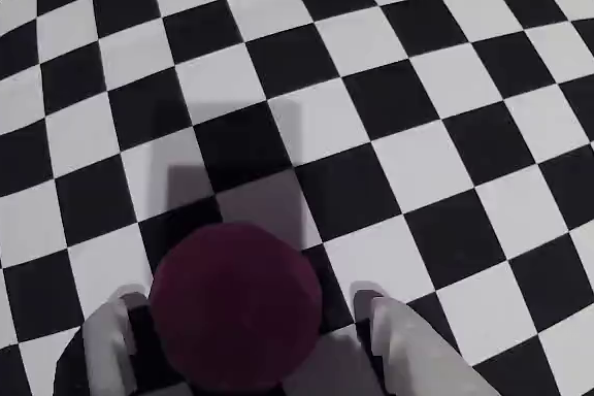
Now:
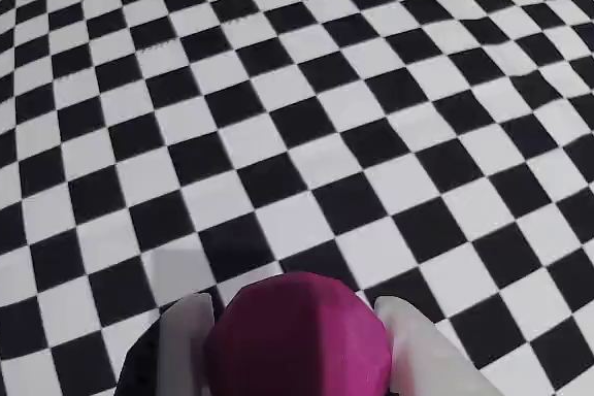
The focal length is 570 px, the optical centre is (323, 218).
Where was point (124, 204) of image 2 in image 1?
[158, 14]
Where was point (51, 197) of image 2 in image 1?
[72, 12]
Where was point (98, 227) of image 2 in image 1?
[125, 39]
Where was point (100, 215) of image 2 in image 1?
[129, 26]
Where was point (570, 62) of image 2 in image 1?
out of view
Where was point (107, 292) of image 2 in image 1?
[130, 109]
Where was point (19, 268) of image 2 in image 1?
[25, 90]
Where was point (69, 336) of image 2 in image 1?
[78, 164]
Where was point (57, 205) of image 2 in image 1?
[78, 20]
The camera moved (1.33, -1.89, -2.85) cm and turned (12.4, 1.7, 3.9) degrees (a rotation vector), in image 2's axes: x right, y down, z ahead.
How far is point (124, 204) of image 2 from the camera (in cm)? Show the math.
Same point in image 1: (158, 14)
Lens distortion: too large to triangulate
Depth by eye: about 19.1 cm
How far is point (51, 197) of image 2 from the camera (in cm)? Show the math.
Same point in image 1: (72, 12)
Lens distortion: too large to triangulate
Depth by eye: about 19.2 cm
